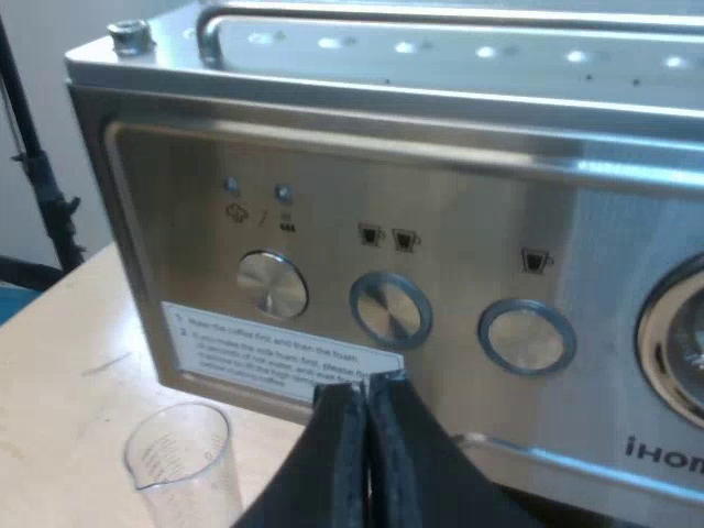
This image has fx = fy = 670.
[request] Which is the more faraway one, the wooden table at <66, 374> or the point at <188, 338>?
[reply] the wooden table at <66, 374>
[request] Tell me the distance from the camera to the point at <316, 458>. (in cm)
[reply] approx. 8.7 cm
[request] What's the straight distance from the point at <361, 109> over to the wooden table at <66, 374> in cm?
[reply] approx. 50.0 cm
